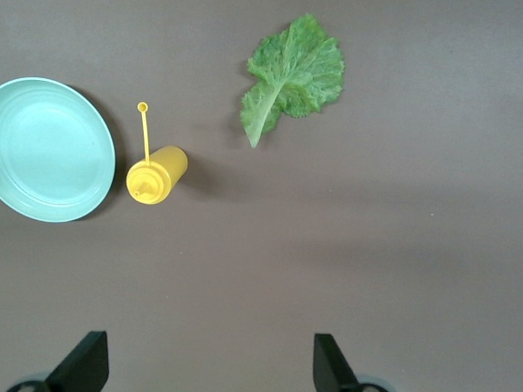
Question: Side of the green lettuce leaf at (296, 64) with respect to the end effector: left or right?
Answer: Right

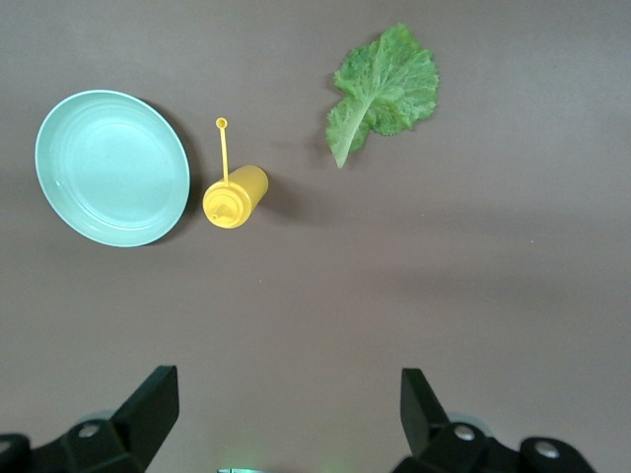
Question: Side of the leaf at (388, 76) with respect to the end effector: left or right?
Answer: Right

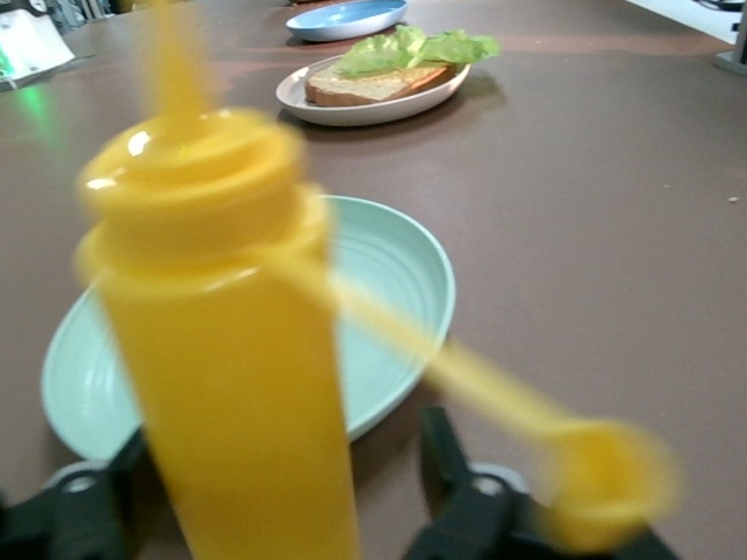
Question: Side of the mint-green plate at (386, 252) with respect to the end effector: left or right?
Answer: Right

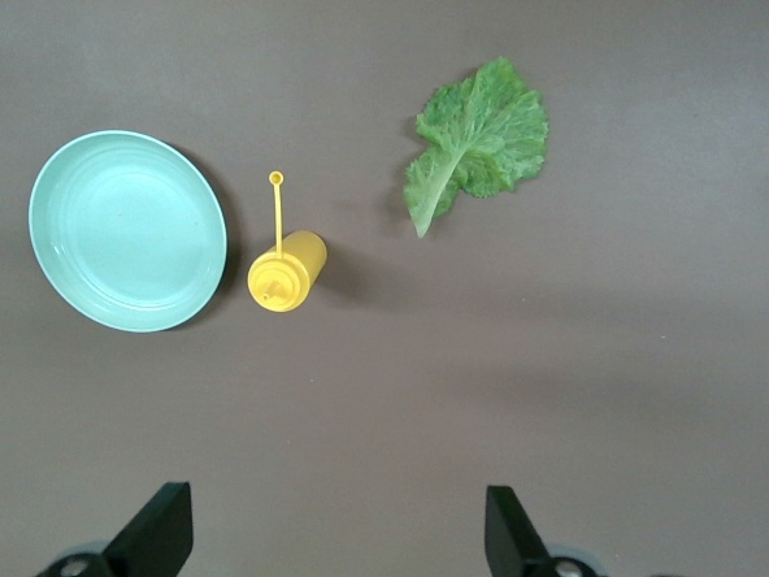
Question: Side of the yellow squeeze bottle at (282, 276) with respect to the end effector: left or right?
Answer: Left

